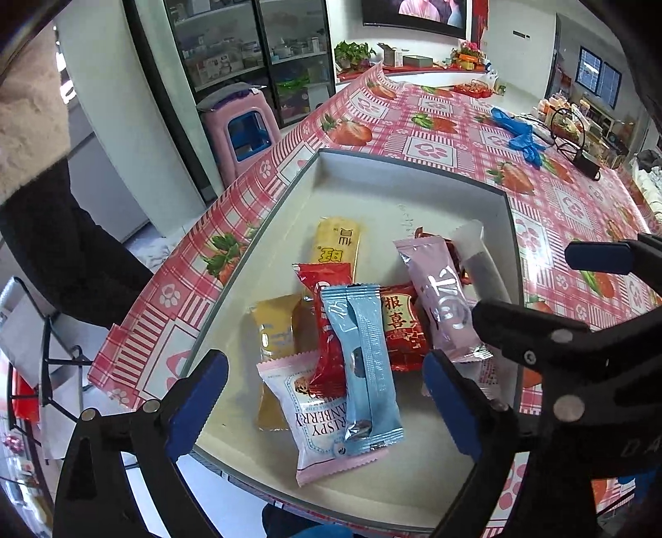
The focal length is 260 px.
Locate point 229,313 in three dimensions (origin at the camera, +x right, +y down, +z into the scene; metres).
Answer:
(-0.068, 0.022, 0.171)

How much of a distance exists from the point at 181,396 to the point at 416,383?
13.9 centimetres

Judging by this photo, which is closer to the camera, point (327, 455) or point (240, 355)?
point (327, 455)

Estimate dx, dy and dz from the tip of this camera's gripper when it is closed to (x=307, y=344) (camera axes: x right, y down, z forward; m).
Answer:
(-0.011, 0.006, 0.032)

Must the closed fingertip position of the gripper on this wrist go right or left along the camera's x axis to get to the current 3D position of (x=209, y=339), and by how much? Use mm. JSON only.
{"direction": "left", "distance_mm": 77}

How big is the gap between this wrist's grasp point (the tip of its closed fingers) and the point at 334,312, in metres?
0.02

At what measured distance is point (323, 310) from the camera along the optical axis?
13.7 cm

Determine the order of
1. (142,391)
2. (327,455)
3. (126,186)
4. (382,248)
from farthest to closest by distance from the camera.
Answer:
(126,186) → (382,248) → (142,391) → (327,455)

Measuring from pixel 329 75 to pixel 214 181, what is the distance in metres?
1.08

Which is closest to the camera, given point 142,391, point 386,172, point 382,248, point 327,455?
point 327,455

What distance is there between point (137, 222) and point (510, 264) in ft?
4.58

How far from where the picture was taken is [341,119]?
1.058 ft

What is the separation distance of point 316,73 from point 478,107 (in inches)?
51.37

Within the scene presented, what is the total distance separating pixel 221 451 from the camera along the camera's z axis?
0.13 metres

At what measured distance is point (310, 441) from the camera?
11.3 centimetres

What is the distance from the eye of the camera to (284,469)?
128 mm

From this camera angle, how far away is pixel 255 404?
154mm

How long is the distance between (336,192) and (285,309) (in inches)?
5.64

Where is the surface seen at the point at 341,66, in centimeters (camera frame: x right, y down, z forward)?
(12.0, -159.6, 136.8)

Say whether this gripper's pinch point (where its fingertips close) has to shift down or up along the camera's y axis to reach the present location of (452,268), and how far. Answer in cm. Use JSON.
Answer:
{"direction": "up", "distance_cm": 4.4}

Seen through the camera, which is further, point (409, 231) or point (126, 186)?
point (126, 186)

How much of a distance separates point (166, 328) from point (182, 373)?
47mm

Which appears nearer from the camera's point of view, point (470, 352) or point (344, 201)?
point (470, 352)

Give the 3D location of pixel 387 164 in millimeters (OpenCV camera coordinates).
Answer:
(63, -118, 231)

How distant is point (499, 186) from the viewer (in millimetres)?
250

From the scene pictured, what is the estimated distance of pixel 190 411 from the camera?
0.227 ft

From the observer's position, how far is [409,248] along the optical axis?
6.41 inches
